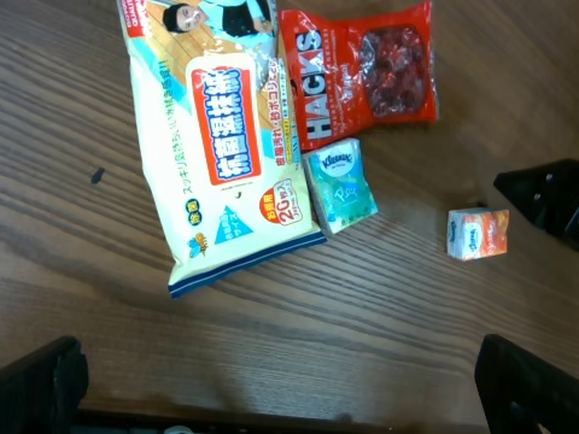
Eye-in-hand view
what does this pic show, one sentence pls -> It shows a few packaged goods on a brown wooden surface, seen from a robot or gripper-mounted camera.
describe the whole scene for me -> Several packaged items lie on a dark wood-grain surface. A large white pack with Japanese text sits next to a red bag and a teal Kleenex pack, with a small orange and white box off to the right. Black parts show at the right edge and in the lower corners.
Now find how far the small orange box at column 478, row 232 is from the spot at column 1, row 27. (Unit: cm) Leave out the unit. -> 45.6
Depth to the spot at column 134, row 212, please. (Unit: cm) Leave out the unit. -> 29.3
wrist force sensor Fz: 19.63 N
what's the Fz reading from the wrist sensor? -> The wrist force sensor reads 19.63 N on Fz.
Estimate the extra distance from the camera to the small orange box at column 478, row 232 compared with the spot at column 9, row 252. (Unit: cm) Leave out the unit. -> 17.5
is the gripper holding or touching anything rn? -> No, the gripper doesn't appear to be holding or touching anything.
